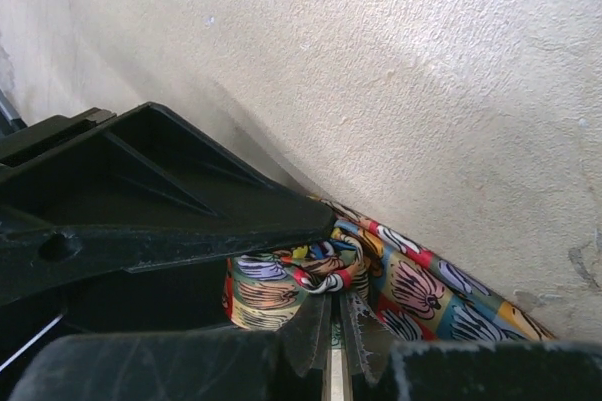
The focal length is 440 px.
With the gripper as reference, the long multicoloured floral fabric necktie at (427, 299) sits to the right.
